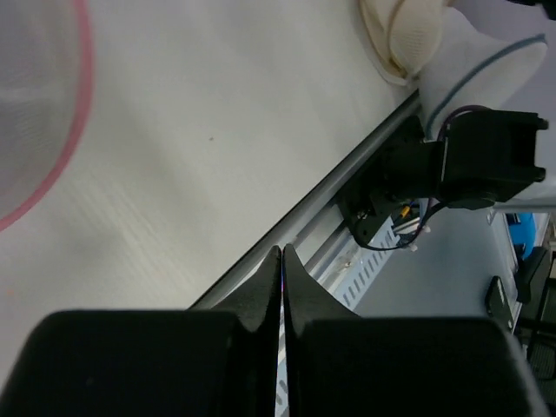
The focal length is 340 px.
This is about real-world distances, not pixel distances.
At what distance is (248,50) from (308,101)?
77 millimetres

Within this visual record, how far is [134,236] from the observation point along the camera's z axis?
0.738ft

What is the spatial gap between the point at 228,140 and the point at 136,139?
7.3 centimetres

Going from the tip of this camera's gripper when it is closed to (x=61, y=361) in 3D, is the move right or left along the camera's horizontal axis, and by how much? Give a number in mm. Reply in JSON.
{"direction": "left", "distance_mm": 19}

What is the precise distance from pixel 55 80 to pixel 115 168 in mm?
58

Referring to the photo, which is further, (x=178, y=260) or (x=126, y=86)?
(x=178, y=260)

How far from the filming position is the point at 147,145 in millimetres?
230

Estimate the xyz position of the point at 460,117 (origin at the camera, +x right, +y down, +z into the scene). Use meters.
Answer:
(0.169, -0.089, 0.323)

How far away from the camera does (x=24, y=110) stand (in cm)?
18.6

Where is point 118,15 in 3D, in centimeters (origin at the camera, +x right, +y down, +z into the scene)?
(-10.6, -12.6, 21.8)

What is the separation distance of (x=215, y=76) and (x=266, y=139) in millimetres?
66

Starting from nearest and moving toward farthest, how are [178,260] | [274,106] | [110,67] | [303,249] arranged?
[110,67]
[178,260]
[274,106]
[303,249]

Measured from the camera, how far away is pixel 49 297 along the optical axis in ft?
0.64

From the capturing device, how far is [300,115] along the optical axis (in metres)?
0.33

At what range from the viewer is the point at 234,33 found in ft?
0.91

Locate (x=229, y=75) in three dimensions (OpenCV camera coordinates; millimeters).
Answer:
(-43, -109, 273)

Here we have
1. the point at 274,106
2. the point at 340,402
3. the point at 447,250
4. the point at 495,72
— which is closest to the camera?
the point at 340,402

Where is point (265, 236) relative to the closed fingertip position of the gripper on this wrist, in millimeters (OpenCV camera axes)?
(-14, 5, 152)

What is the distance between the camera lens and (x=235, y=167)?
278 millimetres

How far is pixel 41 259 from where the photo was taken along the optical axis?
0.626 ft

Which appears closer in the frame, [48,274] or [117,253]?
[48,274]

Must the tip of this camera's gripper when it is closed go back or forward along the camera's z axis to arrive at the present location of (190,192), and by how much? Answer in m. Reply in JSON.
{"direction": "forward", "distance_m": 0.102}

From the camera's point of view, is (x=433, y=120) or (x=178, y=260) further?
(x=433, y=120)

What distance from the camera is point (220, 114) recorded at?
26.8 cm

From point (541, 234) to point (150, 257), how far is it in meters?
0.95

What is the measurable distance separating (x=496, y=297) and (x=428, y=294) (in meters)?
0.26

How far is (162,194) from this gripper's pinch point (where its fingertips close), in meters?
0.12
